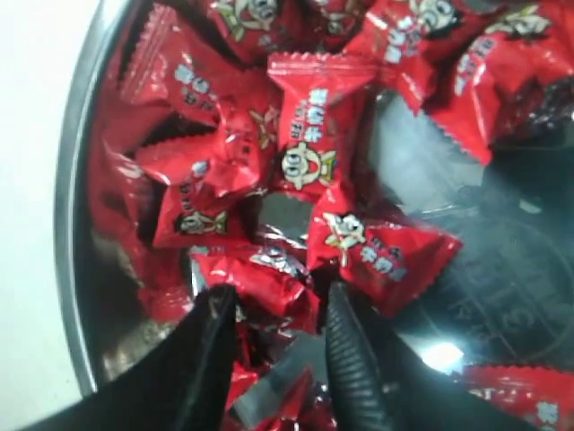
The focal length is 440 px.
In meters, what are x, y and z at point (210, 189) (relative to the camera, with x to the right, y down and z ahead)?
(-0.021, -0.002, 0.122)

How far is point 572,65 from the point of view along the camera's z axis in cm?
8.4

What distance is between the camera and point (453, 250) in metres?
0.107

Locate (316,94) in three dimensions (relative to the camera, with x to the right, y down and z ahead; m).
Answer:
(0.008, -0.025, 0.109)

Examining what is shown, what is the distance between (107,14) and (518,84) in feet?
0.313

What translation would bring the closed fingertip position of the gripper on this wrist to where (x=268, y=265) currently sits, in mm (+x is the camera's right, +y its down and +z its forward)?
(-4, -13, 3)

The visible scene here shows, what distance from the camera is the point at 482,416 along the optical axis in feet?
0.207

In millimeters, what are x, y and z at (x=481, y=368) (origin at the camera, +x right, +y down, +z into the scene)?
(50, 44, 114)

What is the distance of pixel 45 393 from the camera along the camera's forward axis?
0.225 metres

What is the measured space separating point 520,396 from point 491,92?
0.231ft

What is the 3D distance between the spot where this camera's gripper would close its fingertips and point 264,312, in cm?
0.5

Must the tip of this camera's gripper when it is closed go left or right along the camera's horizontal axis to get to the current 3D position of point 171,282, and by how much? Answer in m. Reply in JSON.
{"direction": "left", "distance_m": 0.040}

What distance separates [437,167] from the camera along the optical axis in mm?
114

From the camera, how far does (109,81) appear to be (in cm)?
11.8

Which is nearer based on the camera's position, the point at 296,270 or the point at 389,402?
the point at 389,402

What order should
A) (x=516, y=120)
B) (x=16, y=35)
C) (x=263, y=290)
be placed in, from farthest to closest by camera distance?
(x=16, y=35)
(x=263, y=290)
(x=516, y=120)

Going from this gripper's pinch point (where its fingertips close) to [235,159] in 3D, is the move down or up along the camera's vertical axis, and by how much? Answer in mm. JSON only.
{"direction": "up", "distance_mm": 42}

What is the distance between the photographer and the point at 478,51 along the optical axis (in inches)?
3.65

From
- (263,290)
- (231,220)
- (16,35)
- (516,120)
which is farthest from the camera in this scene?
(16,35)

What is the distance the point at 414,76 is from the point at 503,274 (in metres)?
0.054

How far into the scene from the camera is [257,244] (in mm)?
140

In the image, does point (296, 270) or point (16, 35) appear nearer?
point (296, 270)

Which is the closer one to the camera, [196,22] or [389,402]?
[389,402]

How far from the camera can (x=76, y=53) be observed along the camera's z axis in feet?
0.577

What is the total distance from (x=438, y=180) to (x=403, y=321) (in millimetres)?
42

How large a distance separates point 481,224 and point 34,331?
21.3 cm

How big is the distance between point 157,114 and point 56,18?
8.8 centimetres
